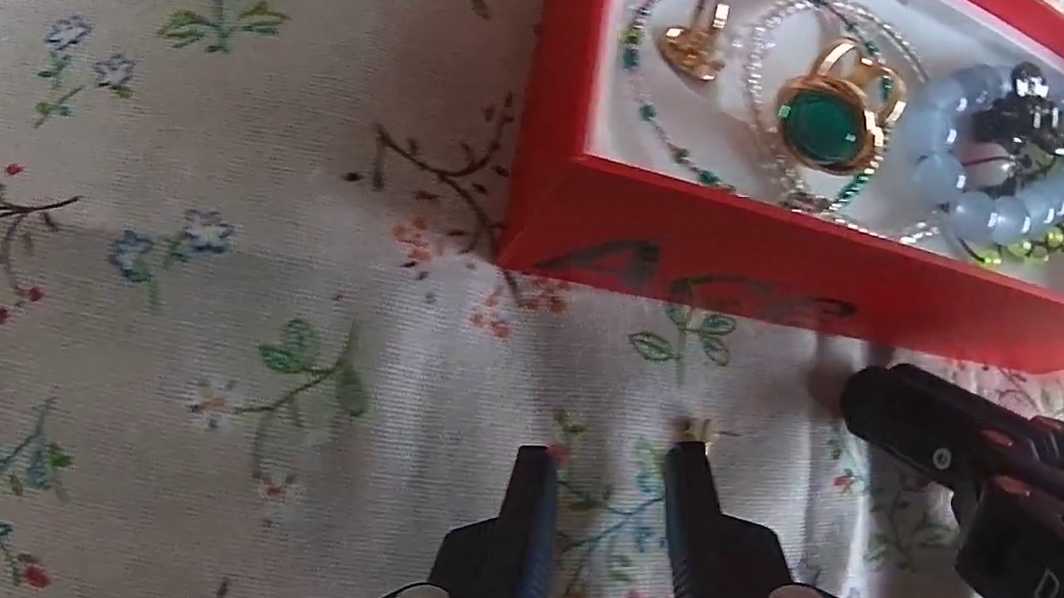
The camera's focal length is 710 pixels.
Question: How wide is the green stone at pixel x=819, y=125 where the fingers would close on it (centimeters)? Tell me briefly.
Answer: Approximately 1.7 centimetres.

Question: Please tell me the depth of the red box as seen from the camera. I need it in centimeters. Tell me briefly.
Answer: About 12.1 centimetres.

